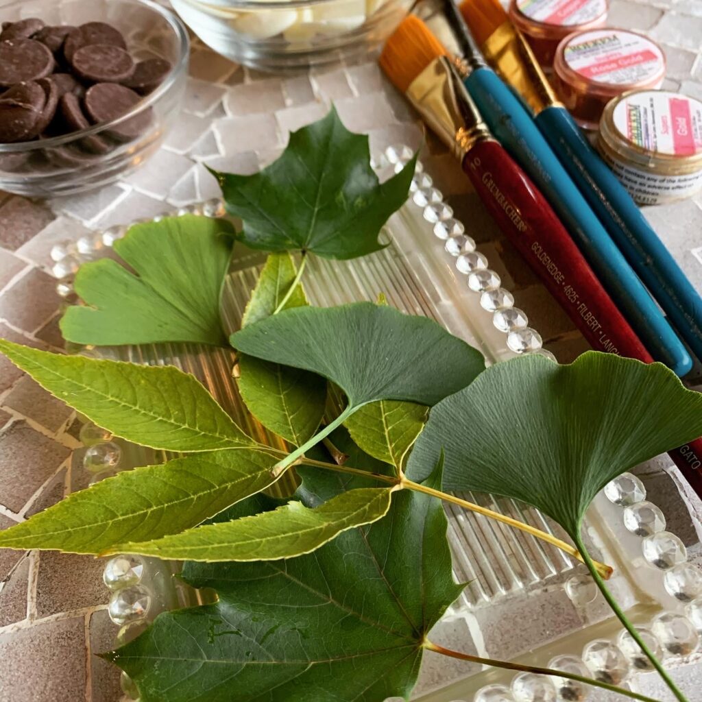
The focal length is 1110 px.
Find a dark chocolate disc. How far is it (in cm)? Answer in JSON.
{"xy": [103, 64], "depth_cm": 36.2}
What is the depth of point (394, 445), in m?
0.266
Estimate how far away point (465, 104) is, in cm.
36.2
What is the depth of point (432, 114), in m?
0.375
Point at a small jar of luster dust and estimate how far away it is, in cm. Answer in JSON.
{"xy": [604, 69], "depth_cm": 37.3}
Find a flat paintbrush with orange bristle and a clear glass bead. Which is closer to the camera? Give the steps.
Flat paintbrush with orange bristle: pixel (503, 184), depth ≈ 33.8 cm
Clear glass bead: pixel (606, 661), depth ≈ 25.0 cm
Comparison: 25.0 < 33.8
Answer: clear glass bead
